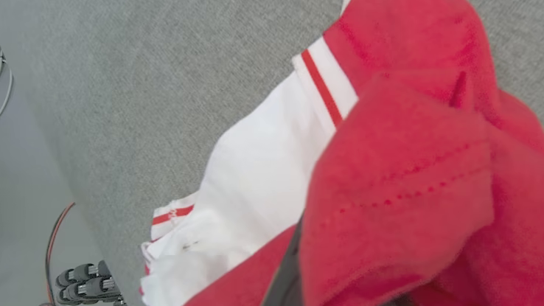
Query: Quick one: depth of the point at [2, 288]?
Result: roughly 980 millimetres
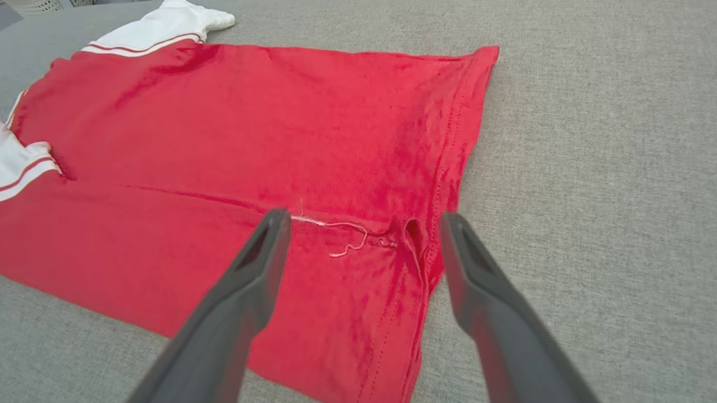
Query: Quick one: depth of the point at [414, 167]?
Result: roughly 216 millimetres
